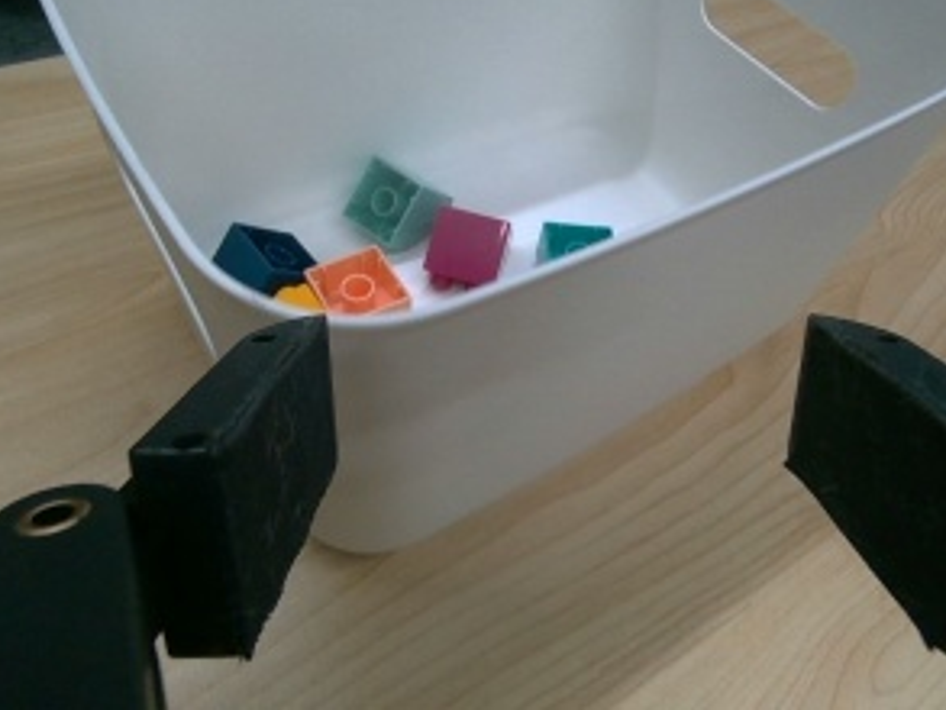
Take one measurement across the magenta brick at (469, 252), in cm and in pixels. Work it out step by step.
Physical size ≈ 3.0 cm
Edges: (431, 244), (500, 260)
Apparent size = √((500 − 431)² + (260 − 244)²) = 71 px
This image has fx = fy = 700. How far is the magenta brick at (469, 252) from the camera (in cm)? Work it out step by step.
Distance from the camera = focal length × physical size / apparent size = 700 × 3.0 / 71 = 29.6 cm
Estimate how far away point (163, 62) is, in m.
0.238
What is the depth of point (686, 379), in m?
0.282
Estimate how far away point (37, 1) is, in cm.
146.6
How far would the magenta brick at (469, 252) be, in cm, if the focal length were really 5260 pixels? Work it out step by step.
Distance from the camera = focal length × physical size / apparent size = 5260 × 3.0 / 71 = 222.3 cm
